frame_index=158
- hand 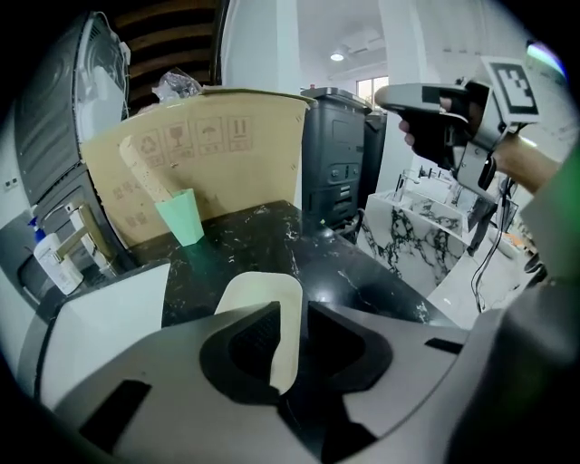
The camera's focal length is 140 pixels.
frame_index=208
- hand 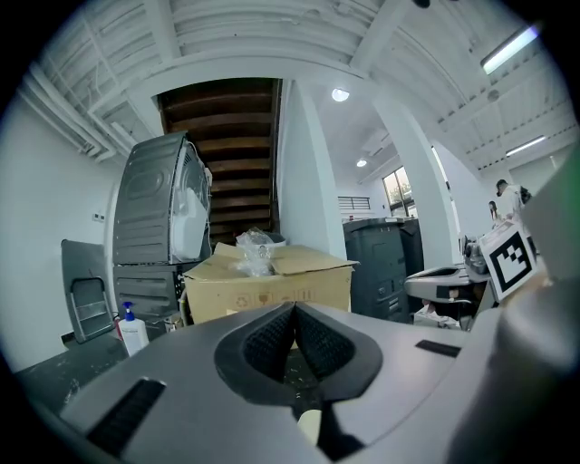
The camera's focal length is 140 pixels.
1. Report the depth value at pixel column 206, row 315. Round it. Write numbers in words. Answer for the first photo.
thirteen centimetres
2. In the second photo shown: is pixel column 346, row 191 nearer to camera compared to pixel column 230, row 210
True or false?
false
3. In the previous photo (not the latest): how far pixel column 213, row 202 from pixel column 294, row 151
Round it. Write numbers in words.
twenty-four centimetres
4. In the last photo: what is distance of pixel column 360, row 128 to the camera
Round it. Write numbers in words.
three hundred forty-three centimetres
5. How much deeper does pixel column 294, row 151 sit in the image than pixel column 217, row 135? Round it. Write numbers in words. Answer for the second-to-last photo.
eleven centimetres
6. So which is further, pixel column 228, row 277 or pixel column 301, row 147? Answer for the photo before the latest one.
pixel column 301, row 147
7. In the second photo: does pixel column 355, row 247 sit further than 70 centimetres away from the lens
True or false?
true
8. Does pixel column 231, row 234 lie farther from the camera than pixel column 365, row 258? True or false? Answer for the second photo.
true
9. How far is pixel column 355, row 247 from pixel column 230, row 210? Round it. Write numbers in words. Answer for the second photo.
one hundred eighty-eight centimetres
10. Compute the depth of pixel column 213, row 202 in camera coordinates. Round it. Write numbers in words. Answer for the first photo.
twenty-nine centimetres
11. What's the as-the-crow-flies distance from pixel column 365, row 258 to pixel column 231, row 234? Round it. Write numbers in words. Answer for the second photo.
two hundred seven centimetres
